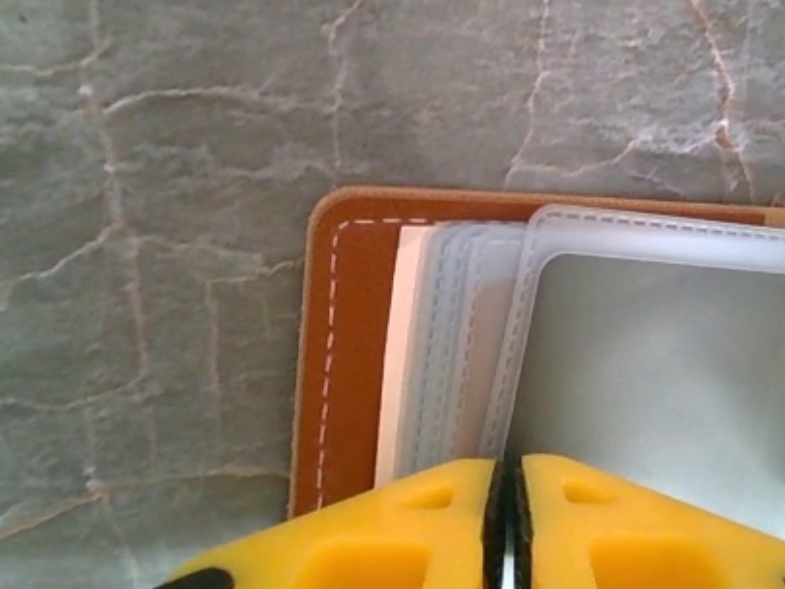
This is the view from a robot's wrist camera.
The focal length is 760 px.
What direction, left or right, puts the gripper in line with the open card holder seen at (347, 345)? Relative to the gripper, the open card holder seen at (347, 345) is on the left.
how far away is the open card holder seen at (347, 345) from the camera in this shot The camera is separated from the open card holder seen at (347, 345) by 0.088 m.
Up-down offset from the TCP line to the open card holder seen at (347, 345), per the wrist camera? In the end effector frame, the vertical misalignment between the approach axis and the open card holder seen at (347, 345) is 0.020 m up.
